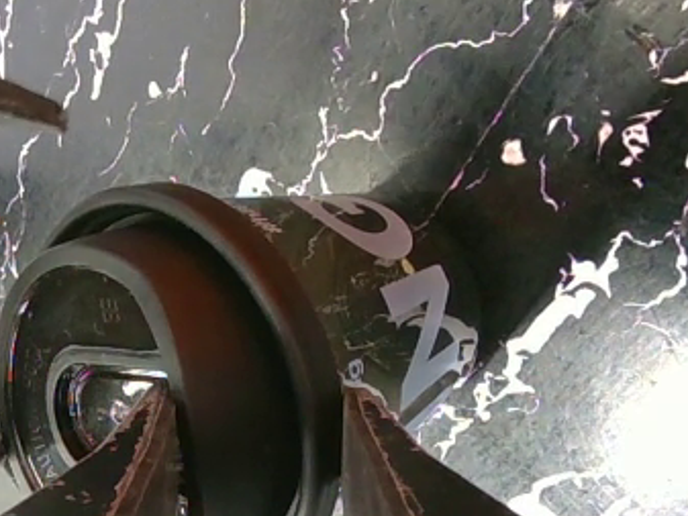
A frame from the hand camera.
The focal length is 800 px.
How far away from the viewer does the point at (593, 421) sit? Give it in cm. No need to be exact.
21 cm
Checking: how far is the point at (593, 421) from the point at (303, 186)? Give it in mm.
108 mm
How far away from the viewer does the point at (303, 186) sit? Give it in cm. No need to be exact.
25 cm
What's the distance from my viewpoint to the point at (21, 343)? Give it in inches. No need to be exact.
6 in
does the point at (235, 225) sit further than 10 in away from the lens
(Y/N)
N
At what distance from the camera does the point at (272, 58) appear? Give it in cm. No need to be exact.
25 cm
